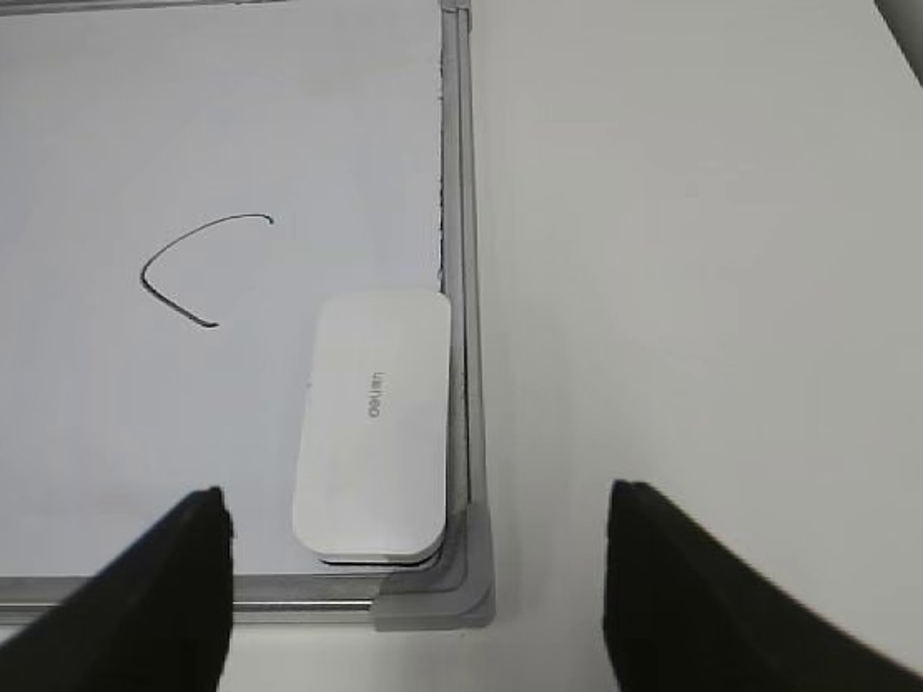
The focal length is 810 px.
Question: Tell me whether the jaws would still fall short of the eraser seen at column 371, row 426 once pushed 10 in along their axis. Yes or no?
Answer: no

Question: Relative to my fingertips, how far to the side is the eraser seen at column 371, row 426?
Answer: left: 1.5 cm

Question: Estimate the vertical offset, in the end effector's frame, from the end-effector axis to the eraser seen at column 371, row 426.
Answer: down: 9.3 cm

